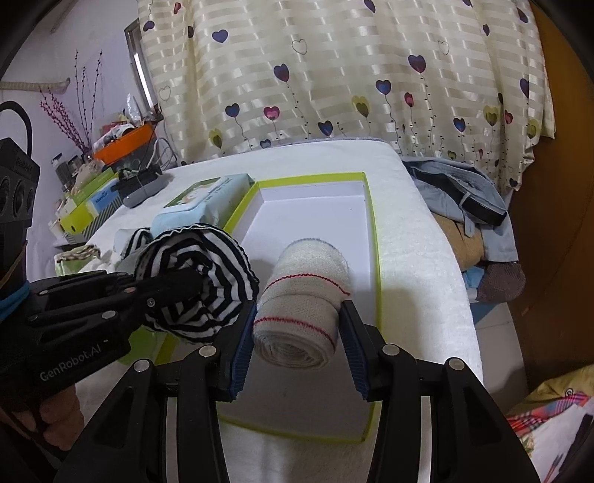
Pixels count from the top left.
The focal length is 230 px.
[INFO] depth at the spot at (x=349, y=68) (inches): 20
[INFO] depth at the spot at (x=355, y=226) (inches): 10
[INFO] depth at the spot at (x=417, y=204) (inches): 10
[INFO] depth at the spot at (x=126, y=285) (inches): 4
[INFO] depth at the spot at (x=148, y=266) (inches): 5
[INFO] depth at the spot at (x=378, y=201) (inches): 11
